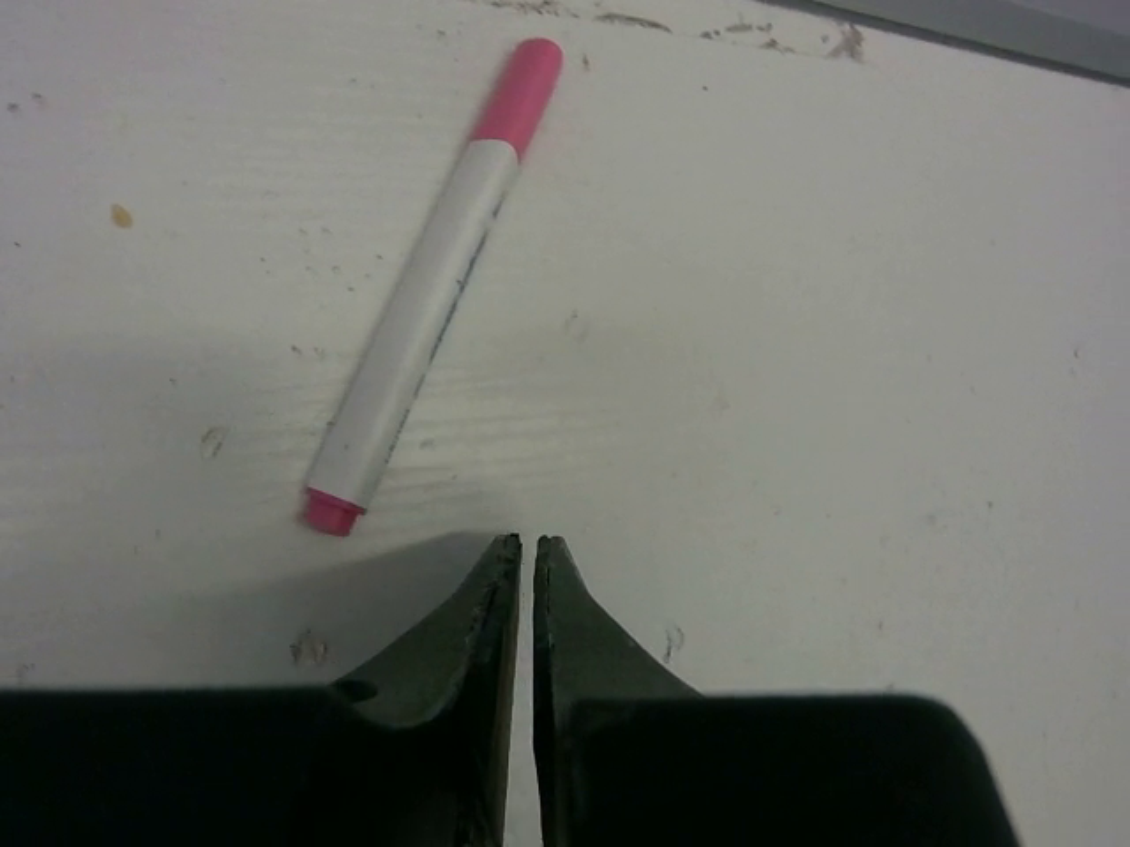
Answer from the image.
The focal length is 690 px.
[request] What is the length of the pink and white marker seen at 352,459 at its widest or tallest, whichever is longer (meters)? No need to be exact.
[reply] about 0.12 m
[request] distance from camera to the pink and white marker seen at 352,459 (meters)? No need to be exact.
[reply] about 0.14 m
